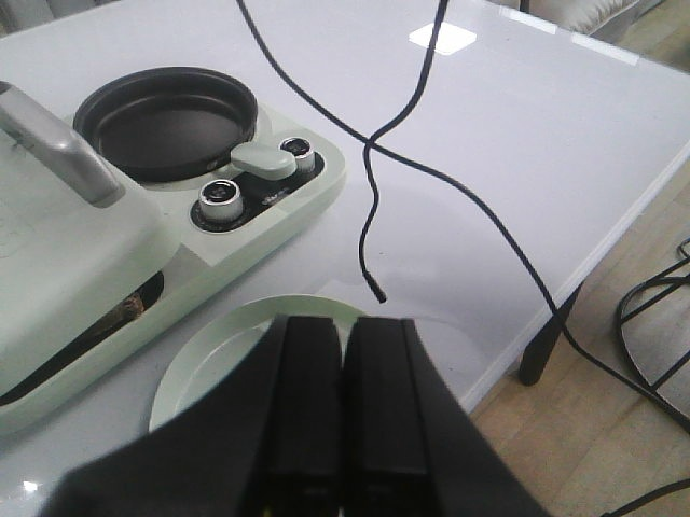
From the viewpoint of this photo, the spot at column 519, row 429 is 1229mm away.
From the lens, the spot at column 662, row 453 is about 1200mm away.
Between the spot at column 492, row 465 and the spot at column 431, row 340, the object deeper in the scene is the spot at column 431, row 340.
